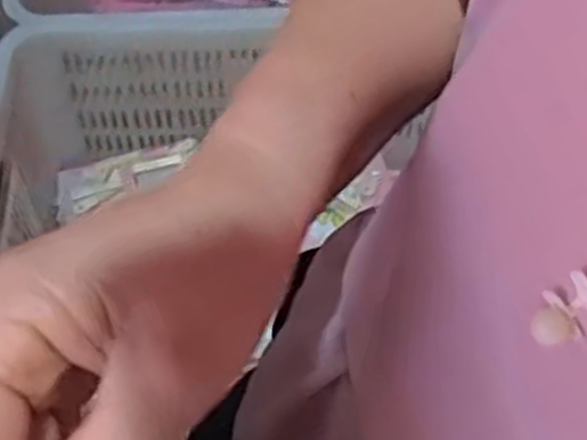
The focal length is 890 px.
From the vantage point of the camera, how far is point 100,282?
0.220 meters

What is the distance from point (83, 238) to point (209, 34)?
814 mm

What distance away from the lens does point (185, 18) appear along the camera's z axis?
3.298 ft

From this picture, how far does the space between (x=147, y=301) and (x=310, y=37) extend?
0.448 ft

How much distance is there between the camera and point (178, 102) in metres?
1.121

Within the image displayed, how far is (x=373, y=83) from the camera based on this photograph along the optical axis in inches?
12.06

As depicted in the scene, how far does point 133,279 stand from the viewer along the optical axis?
22.2cm

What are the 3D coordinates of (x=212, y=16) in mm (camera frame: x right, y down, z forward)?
(-94, -236, 1022)

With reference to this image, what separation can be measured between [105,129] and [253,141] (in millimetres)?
890

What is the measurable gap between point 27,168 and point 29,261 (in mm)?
897

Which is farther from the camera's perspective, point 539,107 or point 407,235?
point 407,235

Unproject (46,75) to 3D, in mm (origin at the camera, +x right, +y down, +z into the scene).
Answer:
(-285, -166, 1026)

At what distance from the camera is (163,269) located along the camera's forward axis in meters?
0.224

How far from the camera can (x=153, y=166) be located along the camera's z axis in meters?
1.116

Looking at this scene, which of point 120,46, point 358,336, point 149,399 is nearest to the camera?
point 149,399

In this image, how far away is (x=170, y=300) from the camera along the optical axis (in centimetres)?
22.4

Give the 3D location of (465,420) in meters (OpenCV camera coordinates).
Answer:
(0.052, 0.060, 0.267)

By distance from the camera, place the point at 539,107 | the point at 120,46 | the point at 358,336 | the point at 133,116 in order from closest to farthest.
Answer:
the point at 539,107
the point at 358,336
the point at 120,46
the point at 133,116

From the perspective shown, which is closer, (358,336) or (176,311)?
(176,311)

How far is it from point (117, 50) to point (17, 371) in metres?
0.841

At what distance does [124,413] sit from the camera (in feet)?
0.710

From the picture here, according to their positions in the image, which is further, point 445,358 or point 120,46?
point 120,46

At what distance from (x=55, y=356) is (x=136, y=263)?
2.9cm
